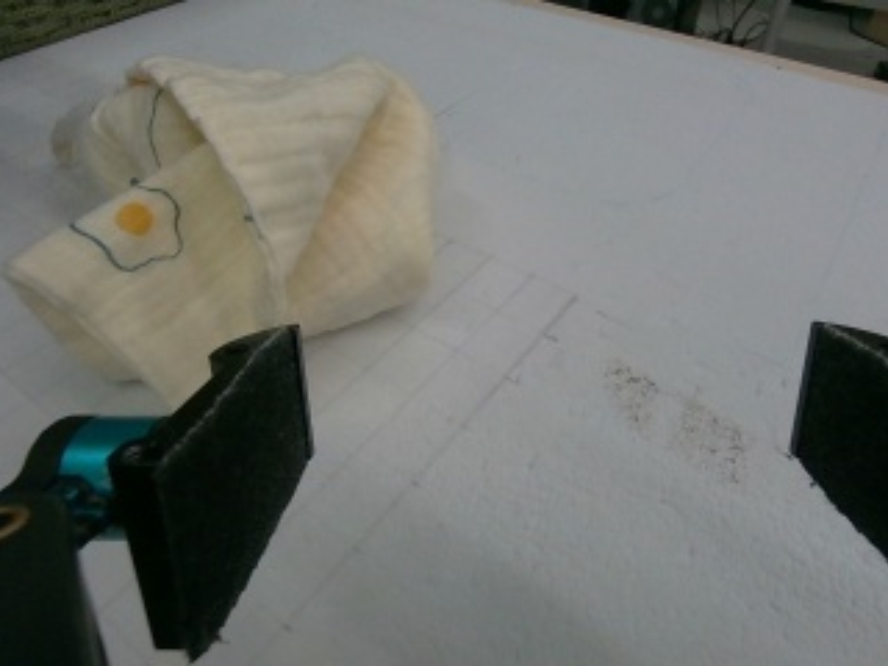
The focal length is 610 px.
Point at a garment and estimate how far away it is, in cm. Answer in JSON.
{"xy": [289, 167], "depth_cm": 16.7}
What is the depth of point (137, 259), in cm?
16.9
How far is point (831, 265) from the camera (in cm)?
24.0
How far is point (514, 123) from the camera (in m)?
0.32
